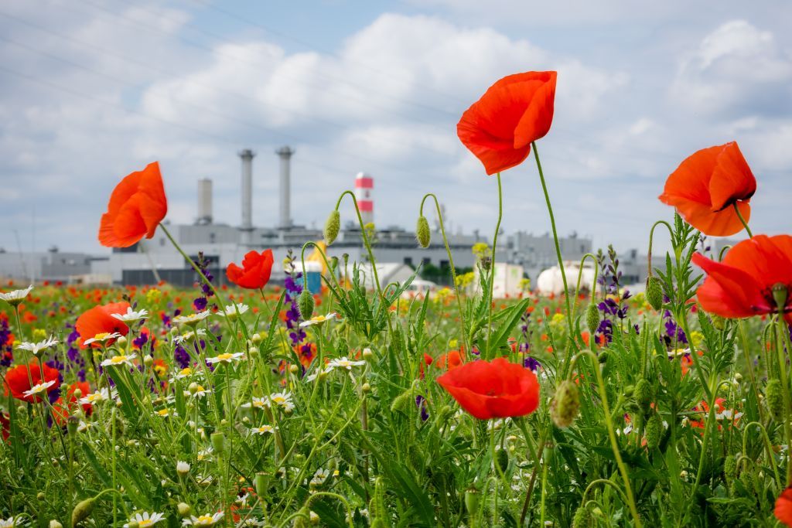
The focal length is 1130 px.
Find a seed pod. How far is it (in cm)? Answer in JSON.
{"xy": [564, 403], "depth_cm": 53.2}
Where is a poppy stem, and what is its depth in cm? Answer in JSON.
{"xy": [556, 249], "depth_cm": 59.5}
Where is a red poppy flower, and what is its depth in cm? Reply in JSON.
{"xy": [509, 120], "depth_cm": 65.4}
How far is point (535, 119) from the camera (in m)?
0.636
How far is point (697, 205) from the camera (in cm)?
67.0
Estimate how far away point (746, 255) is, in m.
0.561
